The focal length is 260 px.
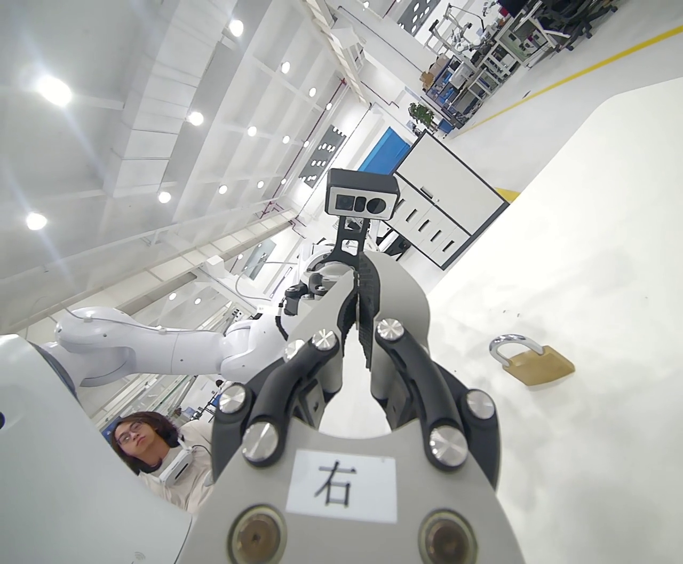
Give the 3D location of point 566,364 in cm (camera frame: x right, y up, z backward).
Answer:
(17.7, -7.3, -19.2)

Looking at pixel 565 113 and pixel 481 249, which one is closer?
pixel 481 249

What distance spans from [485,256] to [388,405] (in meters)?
0.410

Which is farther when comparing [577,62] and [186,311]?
[186,311]

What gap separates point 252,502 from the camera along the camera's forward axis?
0.048 m

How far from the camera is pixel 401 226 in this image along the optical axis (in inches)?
87.79

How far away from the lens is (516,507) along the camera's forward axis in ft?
0.551

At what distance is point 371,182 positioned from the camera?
22.6cm

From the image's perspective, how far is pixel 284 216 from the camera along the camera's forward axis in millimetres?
6174

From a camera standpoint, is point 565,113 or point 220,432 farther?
point 565,113

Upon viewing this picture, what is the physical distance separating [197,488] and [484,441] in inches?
63.76

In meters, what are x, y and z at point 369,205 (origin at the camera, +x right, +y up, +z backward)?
(0.026, 0.059, -0.234)

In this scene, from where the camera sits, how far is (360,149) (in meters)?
5.852

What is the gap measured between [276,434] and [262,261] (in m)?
6.123

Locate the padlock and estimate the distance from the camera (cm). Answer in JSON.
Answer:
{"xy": [539, 366], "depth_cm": 20.3}

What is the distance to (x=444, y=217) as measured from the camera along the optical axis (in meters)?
2.082

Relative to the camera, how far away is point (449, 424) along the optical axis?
0.062 m

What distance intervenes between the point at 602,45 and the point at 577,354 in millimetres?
3669
